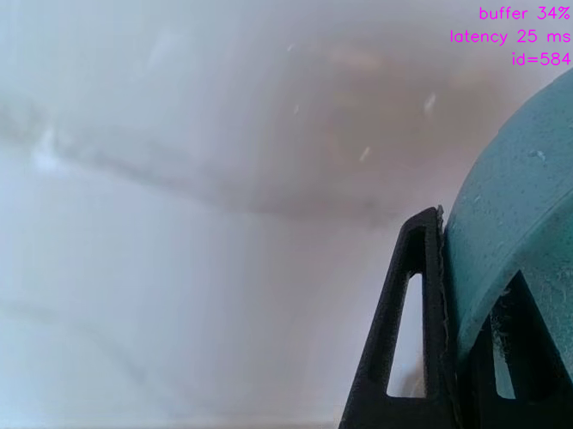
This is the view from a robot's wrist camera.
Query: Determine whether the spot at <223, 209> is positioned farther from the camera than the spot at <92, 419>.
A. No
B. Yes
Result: A.
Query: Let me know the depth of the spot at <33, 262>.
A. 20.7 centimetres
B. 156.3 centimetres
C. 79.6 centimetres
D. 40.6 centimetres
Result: D.
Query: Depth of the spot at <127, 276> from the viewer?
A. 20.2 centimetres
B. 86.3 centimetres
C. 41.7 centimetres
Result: C.
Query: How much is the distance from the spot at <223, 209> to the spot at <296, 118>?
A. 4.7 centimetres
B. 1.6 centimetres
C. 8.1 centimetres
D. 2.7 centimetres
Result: C.
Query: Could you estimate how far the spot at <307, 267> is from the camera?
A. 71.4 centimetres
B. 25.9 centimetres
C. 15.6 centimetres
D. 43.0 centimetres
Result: D.
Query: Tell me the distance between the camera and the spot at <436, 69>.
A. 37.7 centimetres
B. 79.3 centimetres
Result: A.
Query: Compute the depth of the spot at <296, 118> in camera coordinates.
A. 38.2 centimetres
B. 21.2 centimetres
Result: A.
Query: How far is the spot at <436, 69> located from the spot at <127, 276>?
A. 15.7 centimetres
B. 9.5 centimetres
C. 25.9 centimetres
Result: C.
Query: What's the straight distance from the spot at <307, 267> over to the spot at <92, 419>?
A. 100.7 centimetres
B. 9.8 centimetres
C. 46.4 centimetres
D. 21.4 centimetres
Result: D.
